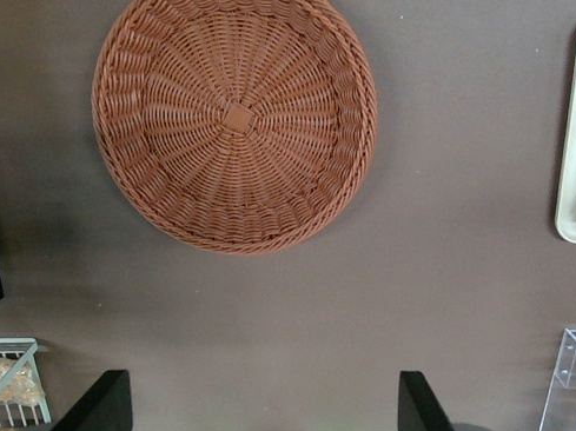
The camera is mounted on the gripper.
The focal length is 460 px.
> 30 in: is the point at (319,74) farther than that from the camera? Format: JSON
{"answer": false}
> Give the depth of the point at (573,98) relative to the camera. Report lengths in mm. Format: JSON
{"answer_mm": 495}
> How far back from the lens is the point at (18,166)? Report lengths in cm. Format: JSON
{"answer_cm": 56.0}
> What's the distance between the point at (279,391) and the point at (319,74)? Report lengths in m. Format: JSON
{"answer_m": 0.441}
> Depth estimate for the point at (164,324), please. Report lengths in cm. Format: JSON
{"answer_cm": 62.6}
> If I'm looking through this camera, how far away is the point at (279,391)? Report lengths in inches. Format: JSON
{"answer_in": 25.9}
